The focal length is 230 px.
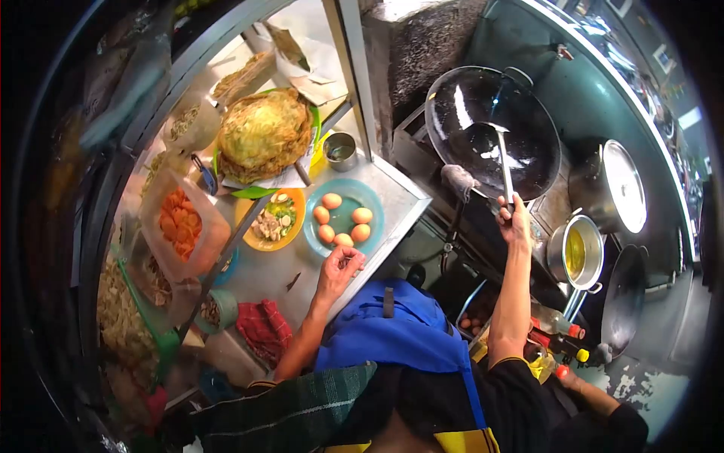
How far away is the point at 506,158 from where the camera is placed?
52.5 centimetres

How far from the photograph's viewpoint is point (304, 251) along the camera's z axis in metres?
0.637

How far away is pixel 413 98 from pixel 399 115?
7.9 cm

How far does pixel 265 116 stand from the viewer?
28.9cm

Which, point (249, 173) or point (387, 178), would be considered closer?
point (249, 173)

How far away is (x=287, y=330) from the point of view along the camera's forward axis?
0.611 meters

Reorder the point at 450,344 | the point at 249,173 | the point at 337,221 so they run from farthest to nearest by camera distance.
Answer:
the point at 337,221
the point at 249,173
the point at 450,344

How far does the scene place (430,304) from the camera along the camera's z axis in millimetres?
566

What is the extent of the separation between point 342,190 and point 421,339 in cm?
44.6

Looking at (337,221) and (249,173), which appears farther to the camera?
(337,221)

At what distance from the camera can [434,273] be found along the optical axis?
4.209ft

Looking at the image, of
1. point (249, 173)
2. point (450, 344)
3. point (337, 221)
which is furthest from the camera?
point (337, 221)

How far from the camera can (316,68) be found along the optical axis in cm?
37.2

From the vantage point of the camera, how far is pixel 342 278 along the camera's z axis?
1.490 ft

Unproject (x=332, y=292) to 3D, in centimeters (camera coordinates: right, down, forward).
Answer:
(-6.6, 11.5, 44.6)

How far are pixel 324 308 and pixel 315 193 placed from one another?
0.321 metres

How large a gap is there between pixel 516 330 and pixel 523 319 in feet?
0.095

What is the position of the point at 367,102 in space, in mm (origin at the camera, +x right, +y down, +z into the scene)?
(4, -233, 367)

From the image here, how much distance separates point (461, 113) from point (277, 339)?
2.817 feet

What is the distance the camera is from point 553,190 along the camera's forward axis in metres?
0.597

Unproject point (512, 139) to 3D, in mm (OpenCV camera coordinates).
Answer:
(501, -323, 628)

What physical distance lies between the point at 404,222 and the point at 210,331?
0.708m
